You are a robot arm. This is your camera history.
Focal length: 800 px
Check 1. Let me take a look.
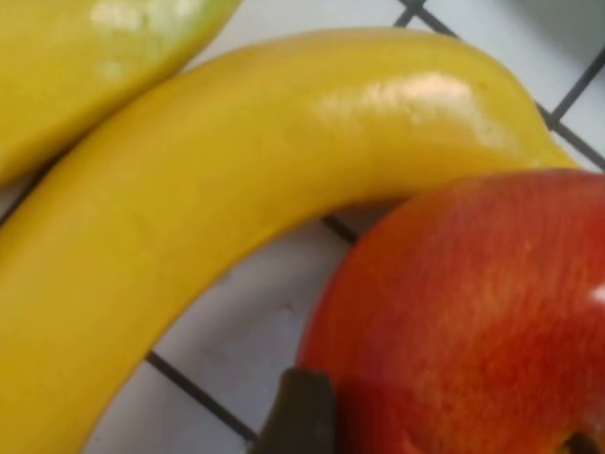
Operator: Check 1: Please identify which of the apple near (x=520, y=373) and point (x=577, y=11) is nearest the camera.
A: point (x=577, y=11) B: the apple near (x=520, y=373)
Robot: B
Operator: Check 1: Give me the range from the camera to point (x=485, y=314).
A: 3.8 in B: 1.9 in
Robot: A
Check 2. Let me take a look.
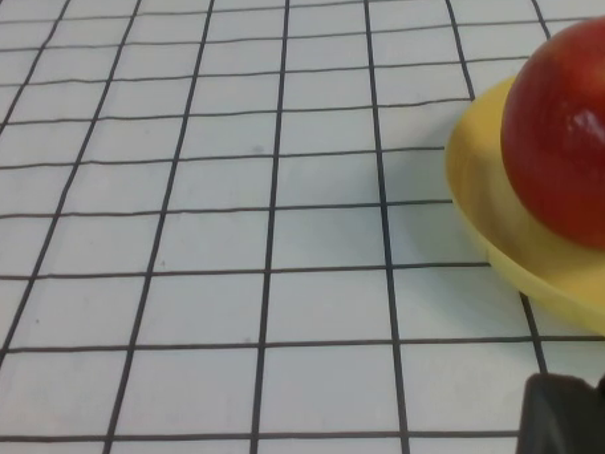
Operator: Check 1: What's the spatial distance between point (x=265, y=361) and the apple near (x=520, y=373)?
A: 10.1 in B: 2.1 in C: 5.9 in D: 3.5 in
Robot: D
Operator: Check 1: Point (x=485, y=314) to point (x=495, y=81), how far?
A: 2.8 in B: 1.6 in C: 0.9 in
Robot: A
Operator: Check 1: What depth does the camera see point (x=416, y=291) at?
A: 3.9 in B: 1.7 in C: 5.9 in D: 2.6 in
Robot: A
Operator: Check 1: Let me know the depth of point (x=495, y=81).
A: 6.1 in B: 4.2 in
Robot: A
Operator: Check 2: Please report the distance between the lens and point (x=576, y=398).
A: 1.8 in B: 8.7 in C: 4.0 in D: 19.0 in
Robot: C
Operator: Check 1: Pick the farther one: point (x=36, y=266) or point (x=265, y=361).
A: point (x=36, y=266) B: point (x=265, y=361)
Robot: B
